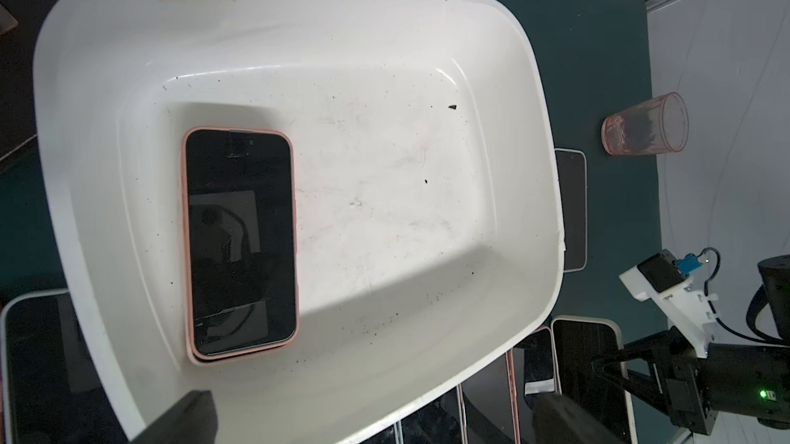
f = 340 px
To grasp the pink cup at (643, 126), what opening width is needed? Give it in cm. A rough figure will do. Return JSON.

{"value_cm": 7}

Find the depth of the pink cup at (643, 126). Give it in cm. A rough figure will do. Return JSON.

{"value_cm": 44}

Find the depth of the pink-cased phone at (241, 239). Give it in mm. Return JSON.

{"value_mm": 234}

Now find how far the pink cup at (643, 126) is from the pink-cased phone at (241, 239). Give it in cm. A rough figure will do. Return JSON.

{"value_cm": 51}

